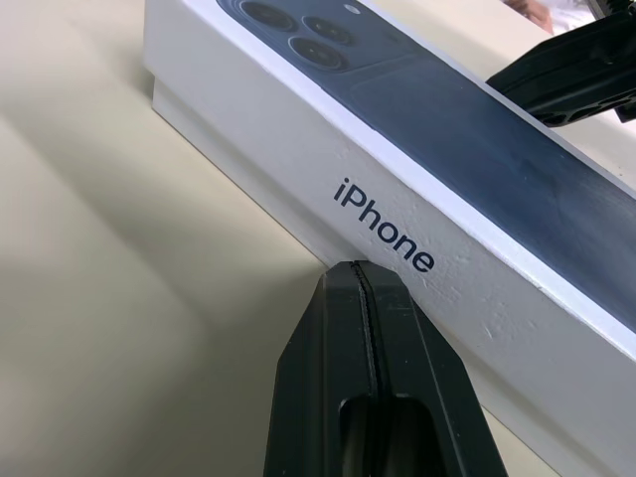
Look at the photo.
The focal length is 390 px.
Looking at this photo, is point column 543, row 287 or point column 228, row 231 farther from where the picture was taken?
Point column 228, row 231
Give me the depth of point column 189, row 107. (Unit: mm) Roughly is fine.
119 millimeters
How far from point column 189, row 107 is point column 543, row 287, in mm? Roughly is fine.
107 millimeters
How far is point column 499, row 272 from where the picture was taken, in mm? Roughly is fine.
79 millimeters
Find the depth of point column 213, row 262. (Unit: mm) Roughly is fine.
102 millimeters
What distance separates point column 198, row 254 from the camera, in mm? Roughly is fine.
101 millimeters
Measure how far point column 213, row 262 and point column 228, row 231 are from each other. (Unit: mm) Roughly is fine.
12 millimeters
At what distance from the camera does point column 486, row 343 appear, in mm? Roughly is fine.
88 millimeters
